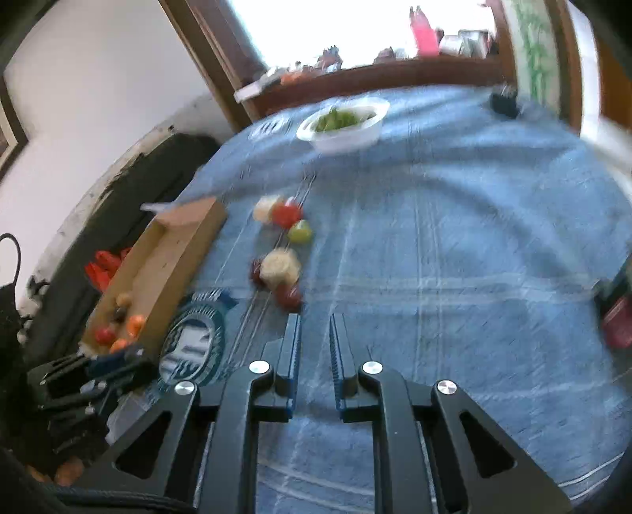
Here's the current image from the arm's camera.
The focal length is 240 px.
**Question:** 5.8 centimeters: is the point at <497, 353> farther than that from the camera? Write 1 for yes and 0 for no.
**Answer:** 1

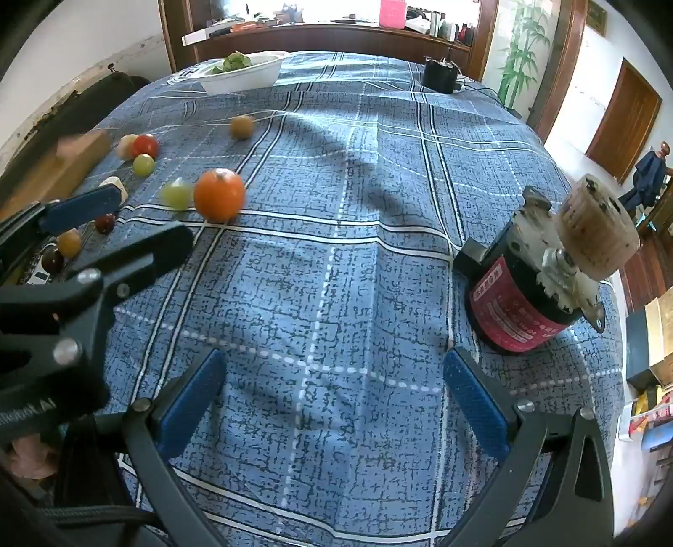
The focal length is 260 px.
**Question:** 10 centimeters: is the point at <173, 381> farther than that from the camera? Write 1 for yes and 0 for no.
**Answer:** 0

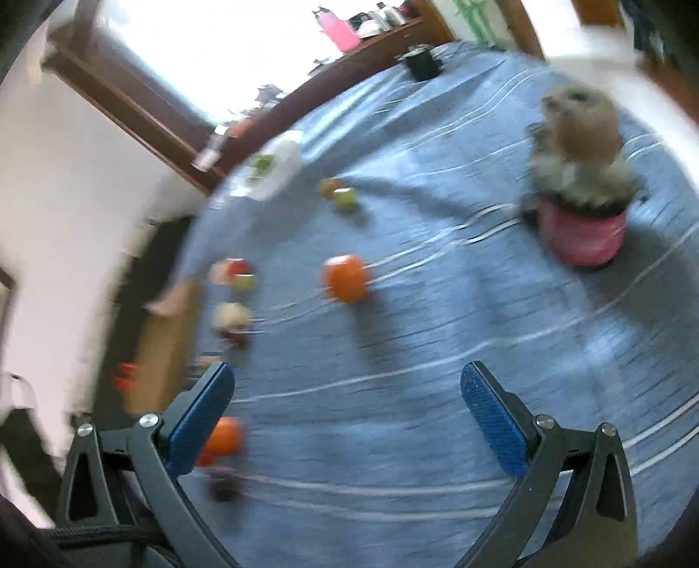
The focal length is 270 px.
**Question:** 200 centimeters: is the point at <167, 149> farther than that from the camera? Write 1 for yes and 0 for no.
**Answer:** 0

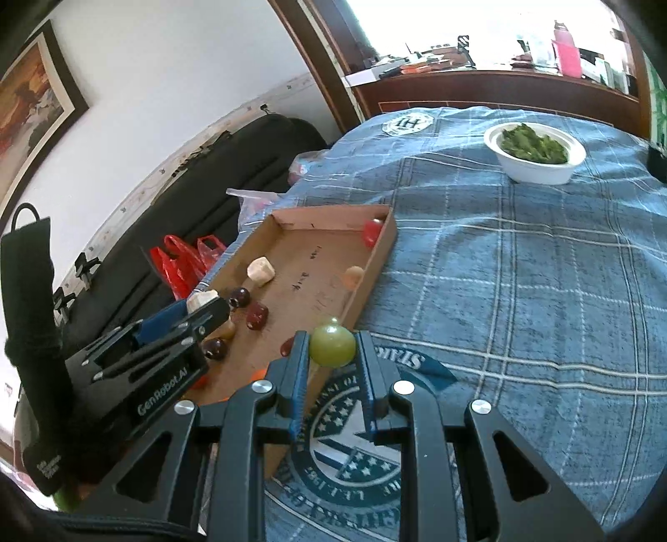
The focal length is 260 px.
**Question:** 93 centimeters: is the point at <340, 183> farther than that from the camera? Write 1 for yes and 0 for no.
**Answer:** 0

